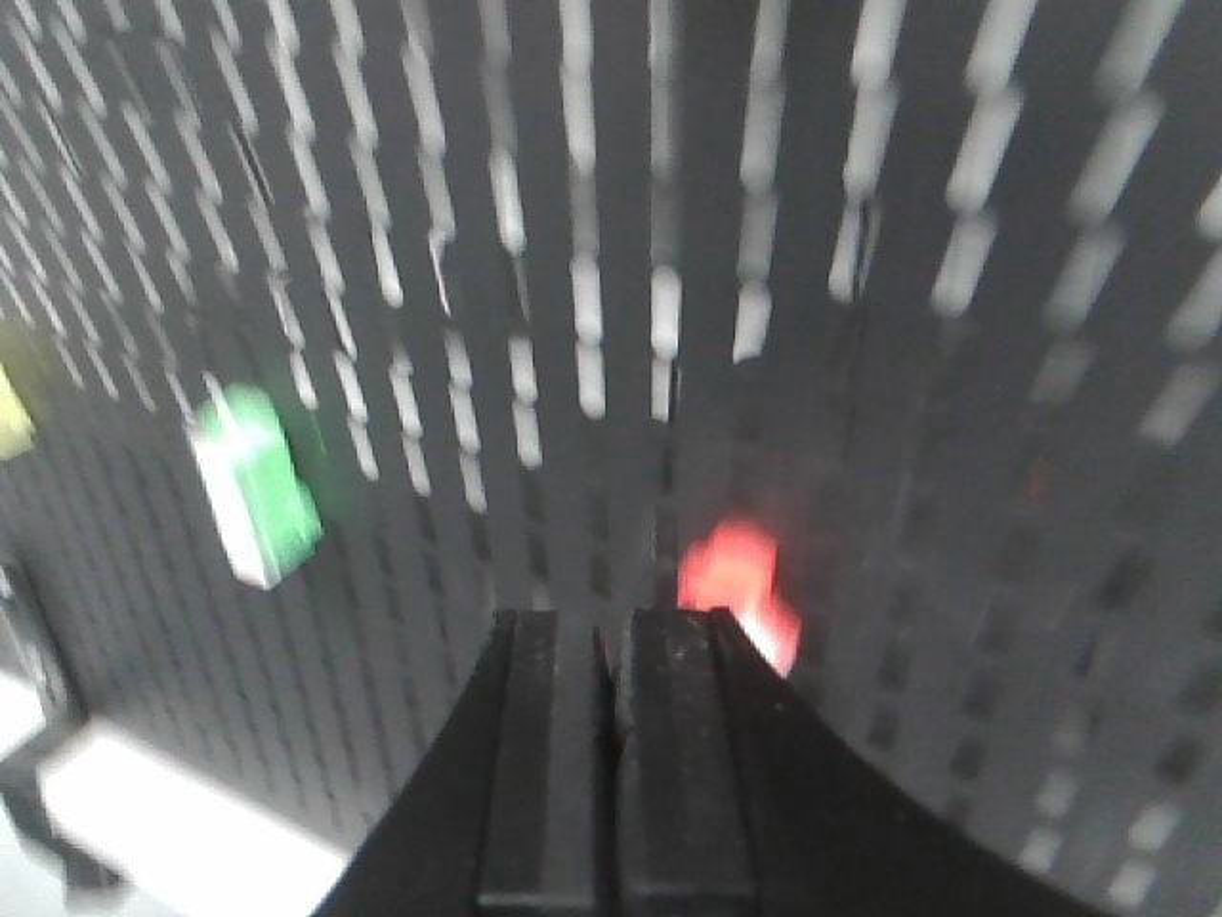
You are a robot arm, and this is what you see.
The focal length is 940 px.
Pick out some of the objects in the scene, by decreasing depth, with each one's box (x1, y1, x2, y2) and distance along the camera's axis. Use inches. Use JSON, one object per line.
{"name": "black metal stand", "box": [0, 562, 126, 898], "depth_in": 15.1}
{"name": "red object", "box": [680, 520, 802, 676], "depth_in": 7.6}

